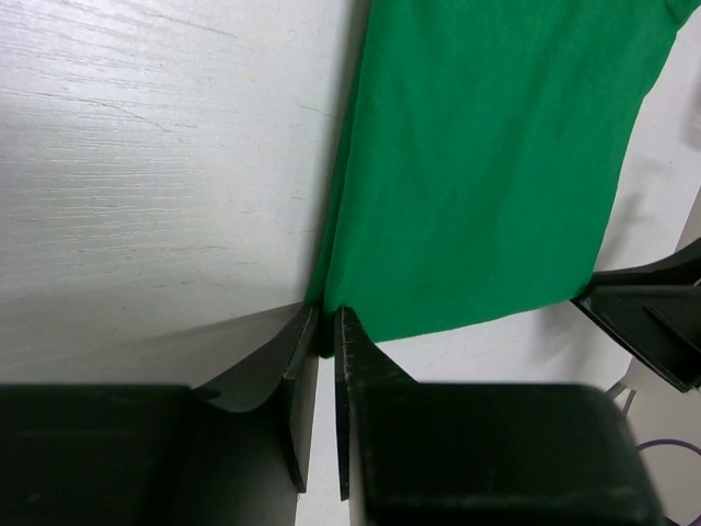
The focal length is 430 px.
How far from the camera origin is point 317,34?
4.52 inches

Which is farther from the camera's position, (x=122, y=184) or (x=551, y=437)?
(x=122, y=184)

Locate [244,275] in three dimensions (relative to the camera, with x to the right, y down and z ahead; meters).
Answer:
(-0.028, 0.002, 0.126)

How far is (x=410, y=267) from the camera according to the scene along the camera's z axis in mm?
170

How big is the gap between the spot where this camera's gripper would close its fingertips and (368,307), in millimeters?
20

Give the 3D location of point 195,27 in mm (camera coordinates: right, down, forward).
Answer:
(-33, -53, 95)

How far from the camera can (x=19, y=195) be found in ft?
0.275

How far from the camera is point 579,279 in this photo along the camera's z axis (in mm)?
286

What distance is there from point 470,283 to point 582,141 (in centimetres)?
10.8

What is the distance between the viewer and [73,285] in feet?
0.314

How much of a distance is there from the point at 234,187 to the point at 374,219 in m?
0.051

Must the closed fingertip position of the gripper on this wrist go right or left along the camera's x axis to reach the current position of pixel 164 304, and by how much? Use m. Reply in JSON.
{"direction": "left", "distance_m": 0.041}

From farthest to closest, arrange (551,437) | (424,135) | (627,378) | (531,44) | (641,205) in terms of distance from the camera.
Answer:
(627,378) → (641,205) → (531,44) → (424,135) → (551,437)

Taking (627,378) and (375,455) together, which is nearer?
(375,455)

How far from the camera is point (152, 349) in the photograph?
0.374 ft

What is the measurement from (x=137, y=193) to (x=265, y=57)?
46mm

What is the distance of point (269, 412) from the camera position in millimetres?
71

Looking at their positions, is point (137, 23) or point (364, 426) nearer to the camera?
point (364, 426)

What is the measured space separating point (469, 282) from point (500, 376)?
12.0 cm

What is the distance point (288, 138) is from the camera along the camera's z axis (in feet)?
0.393

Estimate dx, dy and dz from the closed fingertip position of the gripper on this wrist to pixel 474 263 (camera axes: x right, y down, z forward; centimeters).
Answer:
(6.7, -1.8, 5.2)

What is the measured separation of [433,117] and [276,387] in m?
0.110

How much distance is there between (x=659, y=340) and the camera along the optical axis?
274mm

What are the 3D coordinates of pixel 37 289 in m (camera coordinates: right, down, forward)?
(-0.065, 0.005, 0.091)

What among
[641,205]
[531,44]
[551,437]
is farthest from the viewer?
[641,205]

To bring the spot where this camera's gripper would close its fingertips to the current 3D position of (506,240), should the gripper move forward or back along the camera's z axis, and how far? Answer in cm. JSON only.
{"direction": "forward", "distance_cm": 6.4}

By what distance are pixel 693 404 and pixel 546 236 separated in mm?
587
